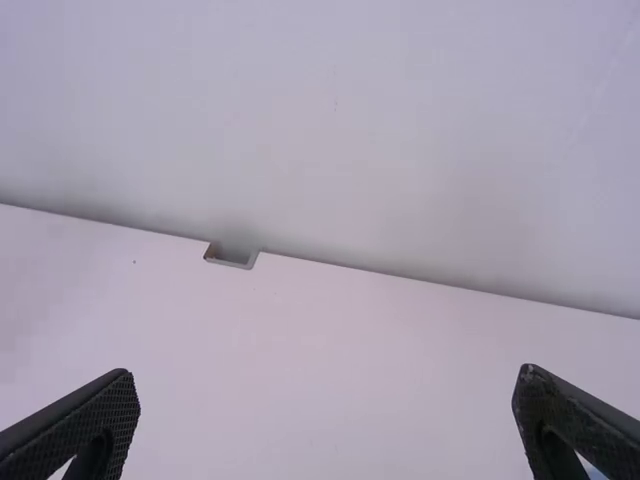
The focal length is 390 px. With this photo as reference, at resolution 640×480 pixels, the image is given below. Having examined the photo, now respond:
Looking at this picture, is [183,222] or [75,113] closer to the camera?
[75,113]

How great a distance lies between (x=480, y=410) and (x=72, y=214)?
58.0cm

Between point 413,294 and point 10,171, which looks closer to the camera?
point 413,294

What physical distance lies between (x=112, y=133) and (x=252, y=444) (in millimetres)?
363

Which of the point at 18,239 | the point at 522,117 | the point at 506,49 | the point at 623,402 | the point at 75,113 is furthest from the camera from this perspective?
the point at 18,239

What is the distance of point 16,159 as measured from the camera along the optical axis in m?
0.505

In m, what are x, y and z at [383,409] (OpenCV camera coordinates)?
(0.059, 0.155, 0.368)

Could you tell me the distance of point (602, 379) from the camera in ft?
1.292

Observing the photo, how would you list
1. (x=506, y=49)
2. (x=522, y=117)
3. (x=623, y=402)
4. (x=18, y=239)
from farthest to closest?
(x=18, y=239)
(x=623, y=402)
(x=522, y=117)
(x=506, y=49)

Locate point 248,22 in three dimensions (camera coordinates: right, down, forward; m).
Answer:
(-0.060, -0.185, 0.323)

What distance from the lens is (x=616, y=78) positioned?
295mm

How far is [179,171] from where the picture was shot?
0.460 meters

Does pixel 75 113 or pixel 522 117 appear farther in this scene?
pixel 75 113

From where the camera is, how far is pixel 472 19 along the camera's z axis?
28.8 centimetres

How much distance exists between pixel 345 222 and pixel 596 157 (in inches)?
9.83

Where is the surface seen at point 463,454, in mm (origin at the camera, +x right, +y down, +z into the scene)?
(125, 185, 343)

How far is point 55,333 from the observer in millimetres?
409

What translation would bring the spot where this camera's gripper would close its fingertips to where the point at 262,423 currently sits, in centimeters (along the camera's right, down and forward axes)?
(-5.4, 12.8, 26.0)

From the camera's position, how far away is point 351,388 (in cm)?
38.0

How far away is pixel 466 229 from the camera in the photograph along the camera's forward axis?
16.88 inches

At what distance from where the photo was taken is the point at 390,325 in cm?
43.0

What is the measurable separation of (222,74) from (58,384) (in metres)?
0.334

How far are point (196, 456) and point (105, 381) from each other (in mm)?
300

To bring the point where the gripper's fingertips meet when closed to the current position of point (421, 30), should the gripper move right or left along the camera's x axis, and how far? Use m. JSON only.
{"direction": "right", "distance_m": 0.077}

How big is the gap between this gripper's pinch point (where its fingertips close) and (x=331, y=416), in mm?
295

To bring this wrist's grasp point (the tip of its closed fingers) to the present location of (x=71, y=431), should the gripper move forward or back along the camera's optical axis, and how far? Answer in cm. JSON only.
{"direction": "back", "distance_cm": 2.3}

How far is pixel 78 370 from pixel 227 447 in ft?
0.562
